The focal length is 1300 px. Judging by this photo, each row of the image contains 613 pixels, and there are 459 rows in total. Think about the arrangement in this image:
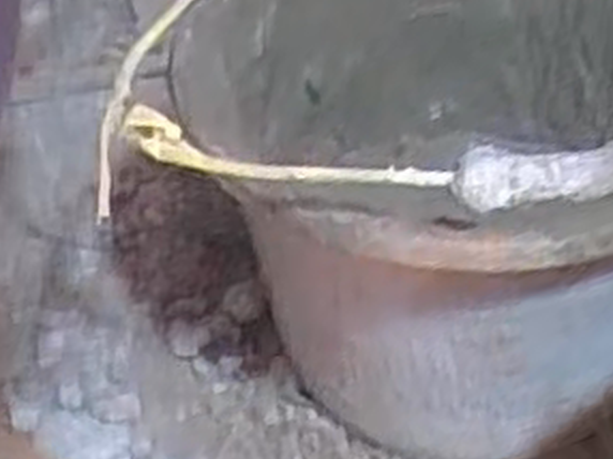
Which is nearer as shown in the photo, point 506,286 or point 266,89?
point 506,286

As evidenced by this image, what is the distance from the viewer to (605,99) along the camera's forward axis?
2.261 ft

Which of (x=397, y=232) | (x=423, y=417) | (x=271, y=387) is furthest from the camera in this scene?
(x=271, y=387)

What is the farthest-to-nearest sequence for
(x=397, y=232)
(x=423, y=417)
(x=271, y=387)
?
(x=271, y=387) > (x=423, y=417) > (x=397, y=232)

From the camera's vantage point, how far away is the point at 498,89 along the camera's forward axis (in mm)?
710

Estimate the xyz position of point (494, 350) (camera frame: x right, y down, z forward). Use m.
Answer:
(0.079, 0.051, 0.541)

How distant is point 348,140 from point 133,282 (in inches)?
5.55

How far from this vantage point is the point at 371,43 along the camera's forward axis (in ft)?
2.263

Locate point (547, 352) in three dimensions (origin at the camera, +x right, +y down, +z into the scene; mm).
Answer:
(102, 52, 542)

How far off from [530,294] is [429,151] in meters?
0.222

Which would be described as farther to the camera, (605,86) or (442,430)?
(605,86)

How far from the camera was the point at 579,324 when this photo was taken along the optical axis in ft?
1.725

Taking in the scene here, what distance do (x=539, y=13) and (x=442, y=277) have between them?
242mm

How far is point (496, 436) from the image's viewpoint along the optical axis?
60.3cm

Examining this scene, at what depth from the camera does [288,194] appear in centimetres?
48.3

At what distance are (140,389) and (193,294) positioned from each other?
7.2 centimetres

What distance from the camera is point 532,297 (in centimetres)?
51.2

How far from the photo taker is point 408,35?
698 mm

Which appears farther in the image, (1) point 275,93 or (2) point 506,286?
(1) point 275,93

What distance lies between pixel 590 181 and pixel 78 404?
0.295 metres

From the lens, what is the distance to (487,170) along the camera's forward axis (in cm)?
44.9

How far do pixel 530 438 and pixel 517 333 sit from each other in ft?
0.346

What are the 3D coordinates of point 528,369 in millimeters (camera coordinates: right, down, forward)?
(95, 60, 553)
